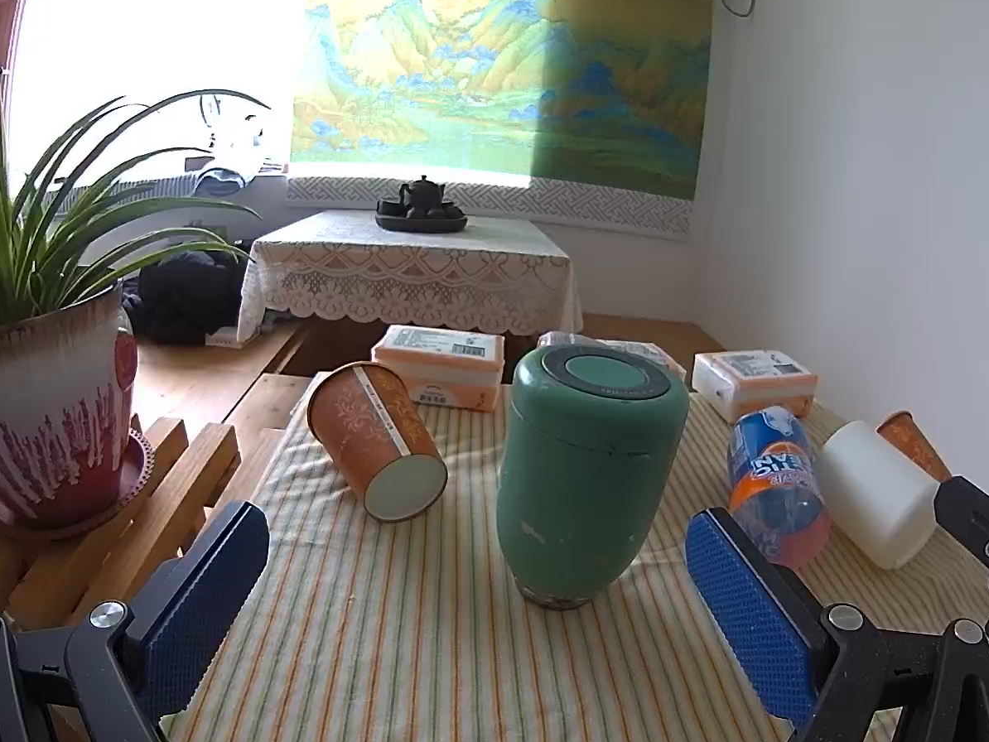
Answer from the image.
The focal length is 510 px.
The overall length of the whole orange patterned paper cup at pixel x=381, y=445 works out to 10.5 cm.
Of the whole orange patterned paper cup at pixel x=381, y=445 and the green cylindrical metal cup at pixel x=592, y=479, the one in front from the camera's view is the green cylindrical metal cup.
A grasp on the whole orange patterned paper cup at pixel x=381, y=445 requires a jaw opening of about 5.9 cm.
The camera is separated from the table at pixel x=410, y=686 by 18.7 cm.
The distance from the green cylindrical metal cup at pixel x=592, y=479 to the table at pixel x=410, y=686 is 12.1 cm.
